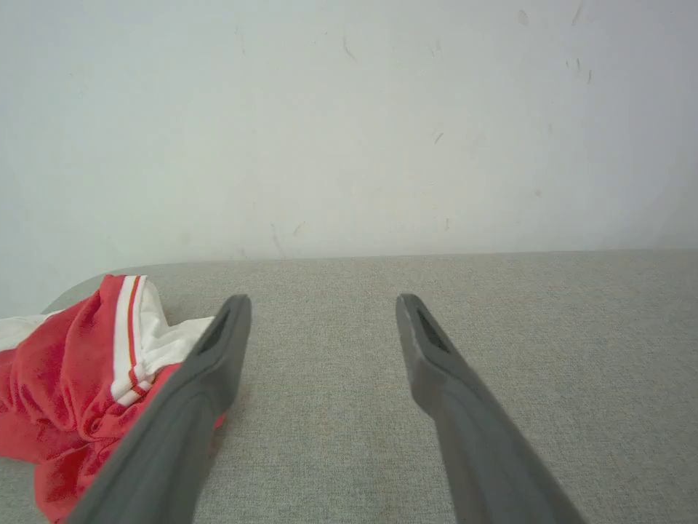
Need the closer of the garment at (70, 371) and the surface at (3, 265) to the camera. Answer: The garment at (70, 371) is nearer.
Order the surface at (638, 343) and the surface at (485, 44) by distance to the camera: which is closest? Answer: The surface at (638, 343) is closer to the camera.
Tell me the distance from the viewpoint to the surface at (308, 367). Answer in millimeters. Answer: Roughly 290mm from the viewpoint.
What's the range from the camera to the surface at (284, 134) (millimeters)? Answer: That's 463mm.
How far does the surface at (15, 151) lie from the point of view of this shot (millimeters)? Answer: Around 456mm.
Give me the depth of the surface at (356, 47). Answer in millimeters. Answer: It's about 407mm away.
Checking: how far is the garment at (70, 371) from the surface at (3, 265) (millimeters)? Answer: 537mm
